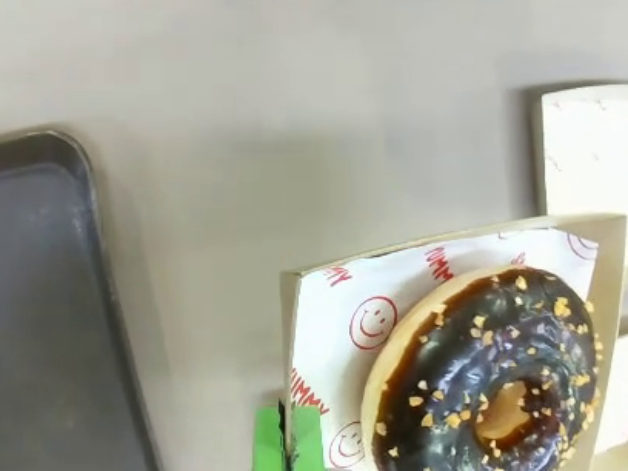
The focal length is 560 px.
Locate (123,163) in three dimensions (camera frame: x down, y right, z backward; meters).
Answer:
(-0.047, -0.123, -0.346)

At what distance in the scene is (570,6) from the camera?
0.37 m

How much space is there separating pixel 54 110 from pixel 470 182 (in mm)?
288

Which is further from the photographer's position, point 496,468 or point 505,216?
point 505,216

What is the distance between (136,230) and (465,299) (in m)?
0.25

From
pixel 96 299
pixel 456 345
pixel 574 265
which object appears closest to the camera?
pixel 456 345

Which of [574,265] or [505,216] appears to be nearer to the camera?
[574,265]

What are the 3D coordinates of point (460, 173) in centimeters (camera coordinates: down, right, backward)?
(-4.5, 10.4, -38.4)

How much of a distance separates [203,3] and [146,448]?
0.31 m

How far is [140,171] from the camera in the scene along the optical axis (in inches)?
13.74

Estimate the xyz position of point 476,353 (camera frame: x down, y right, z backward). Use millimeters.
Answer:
(35, 49, -161)

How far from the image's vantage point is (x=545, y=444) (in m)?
0.18

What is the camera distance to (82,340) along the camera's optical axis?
35.8 centimetres

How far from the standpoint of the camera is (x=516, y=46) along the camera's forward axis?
374mm

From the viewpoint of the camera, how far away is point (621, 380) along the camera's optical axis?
17.14 inches

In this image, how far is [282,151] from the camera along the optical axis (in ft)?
1.19

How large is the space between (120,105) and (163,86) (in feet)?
0.10

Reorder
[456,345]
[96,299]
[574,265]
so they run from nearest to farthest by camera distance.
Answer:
[456,345] → [574,265] → [96,299]

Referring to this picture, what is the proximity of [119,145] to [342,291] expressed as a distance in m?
0.24

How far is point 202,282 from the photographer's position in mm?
369

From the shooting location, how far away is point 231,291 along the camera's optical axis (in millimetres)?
373

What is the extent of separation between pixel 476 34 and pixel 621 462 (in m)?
0.40

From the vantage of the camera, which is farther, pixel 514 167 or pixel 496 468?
pixel 514 167
